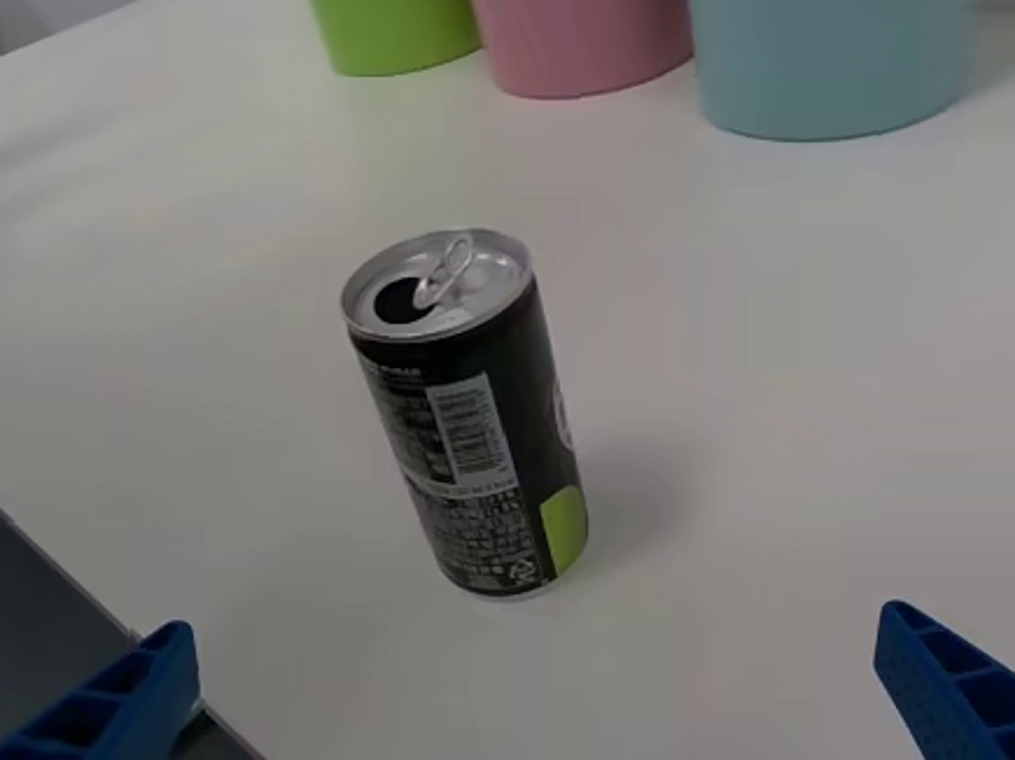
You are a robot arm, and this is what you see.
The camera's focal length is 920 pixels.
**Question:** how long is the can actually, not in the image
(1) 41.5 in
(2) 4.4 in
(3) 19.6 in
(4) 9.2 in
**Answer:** 2

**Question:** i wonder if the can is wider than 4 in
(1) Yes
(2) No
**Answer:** 2

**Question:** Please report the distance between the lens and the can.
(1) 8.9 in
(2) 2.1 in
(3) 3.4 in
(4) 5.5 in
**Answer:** 1

